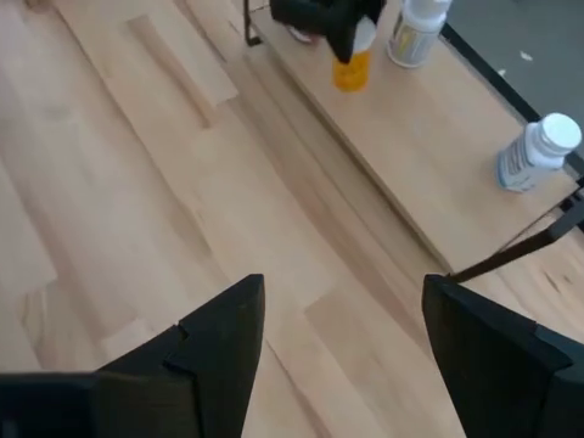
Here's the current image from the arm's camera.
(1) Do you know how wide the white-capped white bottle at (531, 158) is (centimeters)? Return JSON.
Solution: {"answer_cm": 5.0}
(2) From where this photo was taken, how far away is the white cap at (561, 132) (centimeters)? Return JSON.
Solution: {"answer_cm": 36.9}
